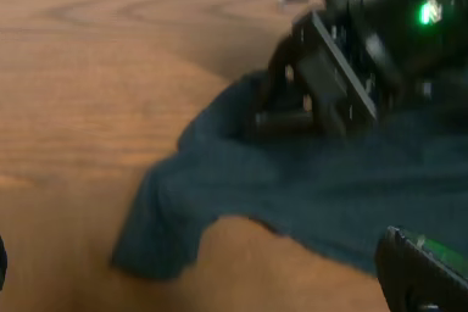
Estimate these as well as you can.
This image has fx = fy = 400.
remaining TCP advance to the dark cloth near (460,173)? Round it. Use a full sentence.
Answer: Ignoring sideways offset, the dark cloth near (460,173) is ahead of the fingertips along the approach axis by 22 centimetres.
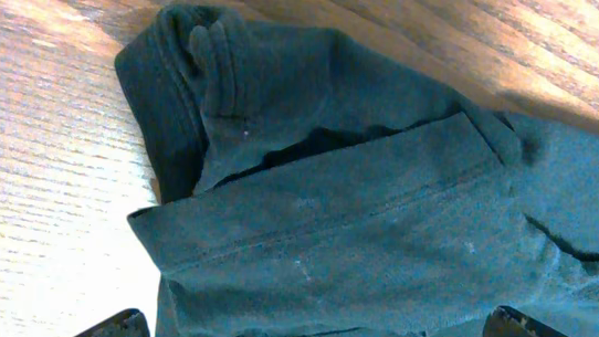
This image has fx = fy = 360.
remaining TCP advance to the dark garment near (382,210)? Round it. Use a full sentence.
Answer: Ignoring sideways offset, the dark garment near (382,210) is ahead of the fingertips along the approach axis by 4 centimetres.
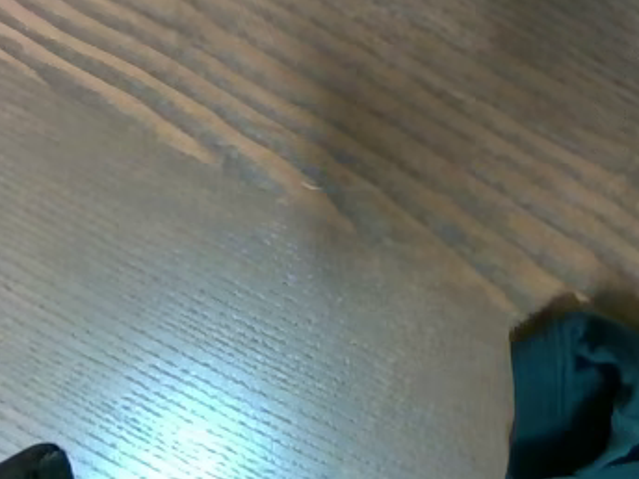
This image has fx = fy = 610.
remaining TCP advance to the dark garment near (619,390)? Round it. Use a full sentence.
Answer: Ignoring sideways offset, the dark garment near (619,390) is ahead of the fingertips along the approach axis by 11 centimetres.
